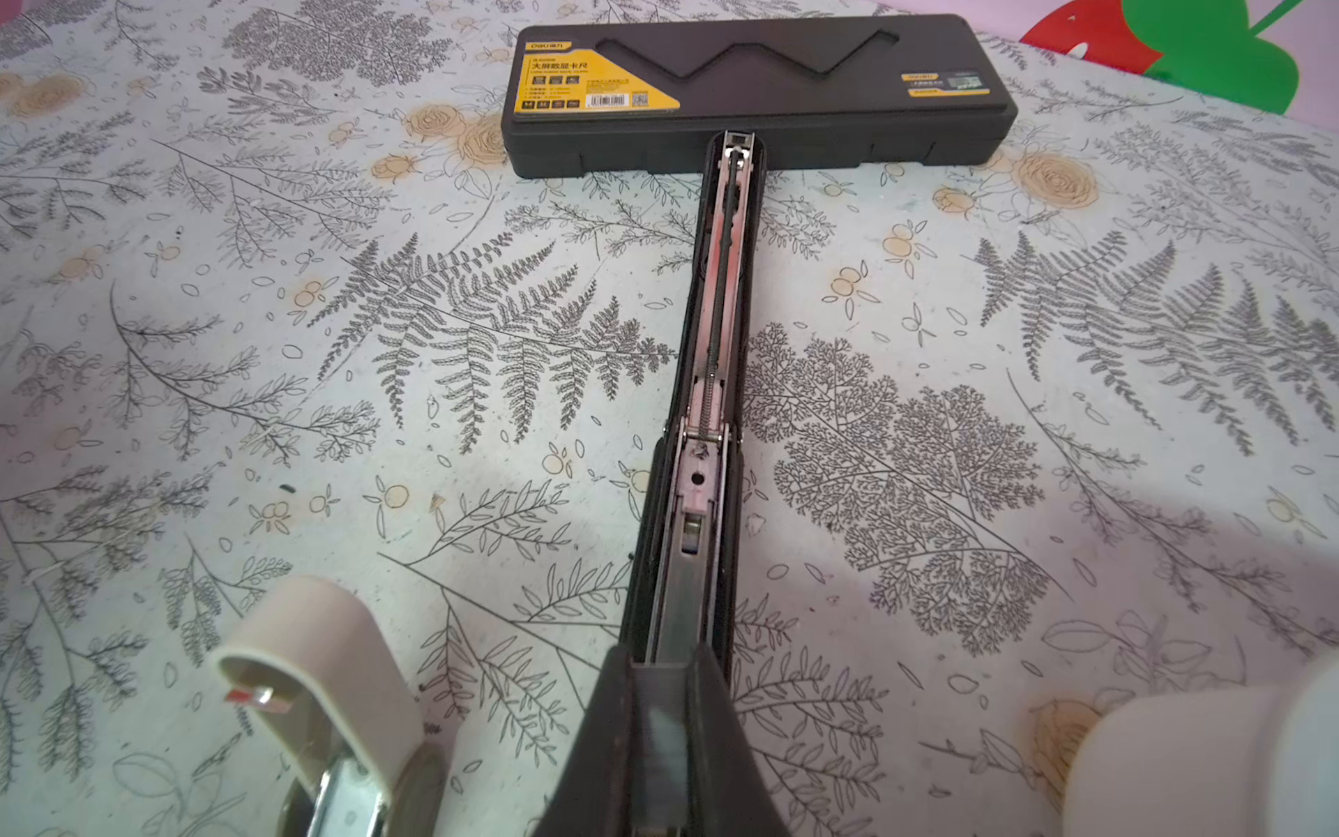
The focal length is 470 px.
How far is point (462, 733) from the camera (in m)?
0.136
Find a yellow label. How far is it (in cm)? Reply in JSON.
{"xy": [574, 79], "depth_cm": 23.6}
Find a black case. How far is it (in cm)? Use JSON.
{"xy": [811, 82], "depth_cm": 23.3}
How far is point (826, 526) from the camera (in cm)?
16.1
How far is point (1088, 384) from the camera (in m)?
0.185
